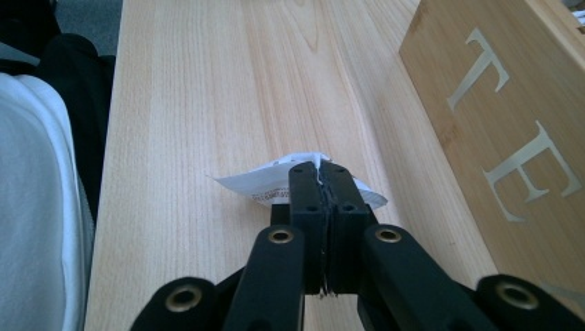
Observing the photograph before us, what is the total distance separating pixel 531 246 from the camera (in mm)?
117

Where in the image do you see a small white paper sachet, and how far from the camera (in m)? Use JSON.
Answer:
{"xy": [266, 181], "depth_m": 0.119}

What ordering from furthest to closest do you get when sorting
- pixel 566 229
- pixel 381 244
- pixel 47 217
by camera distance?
pixel 47 217 > pixel 566 229 > pixel 381 244

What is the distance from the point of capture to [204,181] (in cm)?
14.8

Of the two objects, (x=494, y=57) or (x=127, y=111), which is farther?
(x=127, y=111)

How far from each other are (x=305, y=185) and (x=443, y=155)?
0.107 meters

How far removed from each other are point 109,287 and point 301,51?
166 millimetres

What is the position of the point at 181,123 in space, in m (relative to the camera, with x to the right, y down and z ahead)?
(-0.061, -0.023, 0.164)

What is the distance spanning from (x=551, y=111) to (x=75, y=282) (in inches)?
8.48

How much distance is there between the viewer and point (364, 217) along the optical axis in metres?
0.075

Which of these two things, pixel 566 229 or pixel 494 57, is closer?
pixel 566 229

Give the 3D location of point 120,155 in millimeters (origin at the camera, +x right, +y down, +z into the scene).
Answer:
(-88, -5, 153)

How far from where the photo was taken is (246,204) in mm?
143

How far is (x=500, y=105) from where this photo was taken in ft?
0.409

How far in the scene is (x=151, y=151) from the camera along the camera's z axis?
15.5cm

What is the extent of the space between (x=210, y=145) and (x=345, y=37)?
0.393ft

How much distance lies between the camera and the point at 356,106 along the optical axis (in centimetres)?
17.5

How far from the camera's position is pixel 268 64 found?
18.9 cm
